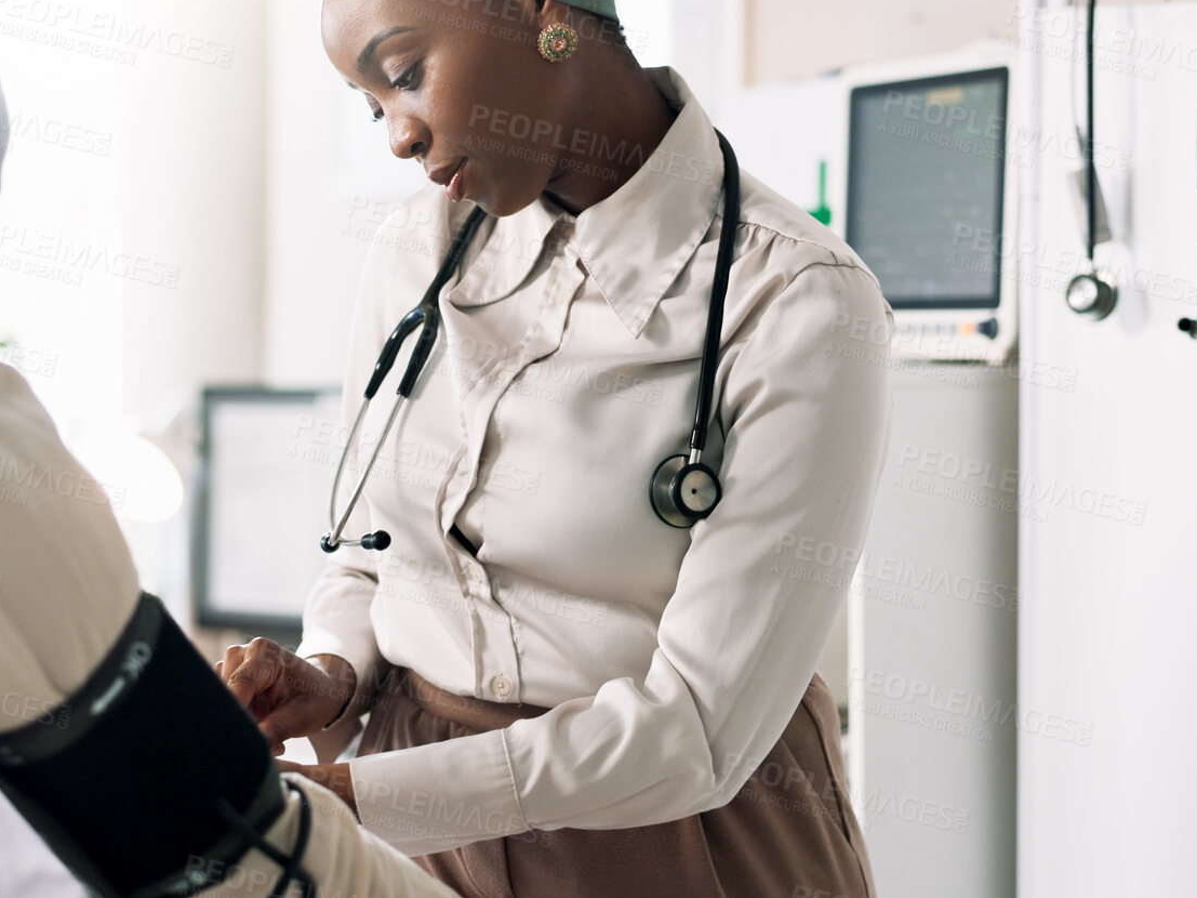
Seen from the camera, the blood pressure cuff lies at a depth of 783 mm.
Seen from the camera, the beige blouse lies at a depth of 1217 mm.
